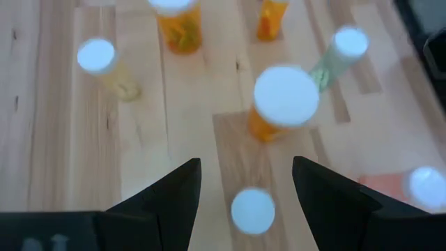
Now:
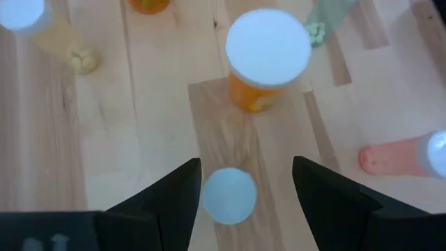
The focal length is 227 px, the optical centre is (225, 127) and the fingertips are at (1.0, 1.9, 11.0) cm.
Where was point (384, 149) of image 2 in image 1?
[377, 179]
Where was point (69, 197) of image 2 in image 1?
[108, 202]
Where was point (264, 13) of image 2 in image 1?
[282, 70]
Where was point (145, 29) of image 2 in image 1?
[179, 67]
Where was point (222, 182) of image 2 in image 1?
[245, 202]
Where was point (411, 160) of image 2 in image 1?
[398, 189]
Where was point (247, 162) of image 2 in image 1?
[261, 184]
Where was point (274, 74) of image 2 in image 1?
[290, 116]
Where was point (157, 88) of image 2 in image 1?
[187, 117]
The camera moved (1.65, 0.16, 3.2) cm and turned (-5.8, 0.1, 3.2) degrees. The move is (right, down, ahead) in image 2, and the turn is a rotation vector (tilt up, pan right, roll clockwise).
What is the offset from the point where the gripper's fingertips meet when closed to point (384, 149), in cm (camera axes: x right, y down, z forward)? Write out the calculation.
Same point in image 1: (377, 179)
Lens distortion: small
Without the rotation = (377, 179) rotated by (5.8, -0.1, -3.2) degrees = (376, 147)
Disparity in x = 376 - 384 = -8 px, too small to triangulate
Depth ≈ 14.7 cm
Right of the camera ≈ 10.5 cm
Down from the camera ≈ 1.4 cm
Offset = (right, down, depth) - fingertips = (10.5, 1.4, 14.7) - (1.0, 1.9, 11.0) = (9.5, -0.5, 3.7) cm
Between the fingers? no
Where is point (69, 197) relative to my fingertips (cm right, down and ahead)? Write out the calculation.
Same point in image 1: (108, 202)
Lens distortion: small
Without the rotation = (108, 202) rotated by (5.8, -0.1, -3.2) degrees = (115, 183)
Disparity in x = 115 - 69 = 46 px
Pixels from centre = 115 - 225 = -110 px
Depth = (focal length · move right - pixels from centre · move ahead) / disparity = (227 · 1.65 - (-110) · 3.2) / 46 = (374.55 - (-352)) / 46 = 726.55 / 46 = 15.8 cm
Right of the camera = (x - centre x) · depth / focal length = (69 - 225) · 15.8 / 227 = -10.9 cm
Down from the camera = (y - centre y) · depth / focal length = (197 - 127) · 15.8 / 227 = 4.9 cm
Offset = (right, down, depth) - fingertips = (-10.9, 4.9, 15.8) - (1.0, 1.9, 11.0) = (-11.9, 3.0, 4.8) cm
Between the fingers? no
